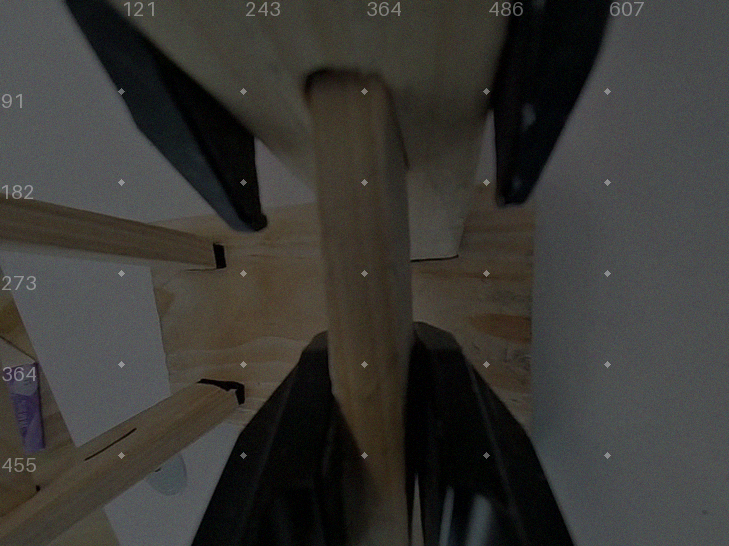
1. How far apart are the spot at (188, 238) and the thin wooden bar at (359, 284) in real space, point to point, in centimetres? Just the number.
14.8
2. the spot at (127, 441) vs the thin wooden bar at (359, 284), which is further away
spot at (127, 441)
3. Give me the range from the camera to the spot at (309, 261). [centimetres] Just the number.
17.1
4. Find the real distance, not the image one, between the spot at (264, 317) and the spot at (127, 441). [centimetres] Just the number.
7.8
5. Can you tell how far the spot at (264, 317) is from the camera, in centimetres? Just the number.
18.2
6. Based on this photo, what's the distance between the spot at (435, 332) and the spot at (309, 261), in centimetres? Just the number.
10.5
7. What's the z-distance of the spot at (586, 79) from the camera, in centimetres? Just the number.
5.3
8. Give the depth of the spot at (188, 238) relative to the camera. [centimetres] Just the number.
17.0
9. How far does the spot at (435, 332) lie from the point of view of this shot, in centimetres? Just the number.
8.2
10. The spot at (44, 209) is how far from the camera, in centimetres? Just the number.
12.4
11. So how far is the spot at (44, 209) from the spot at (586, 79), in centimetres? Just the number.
16.8
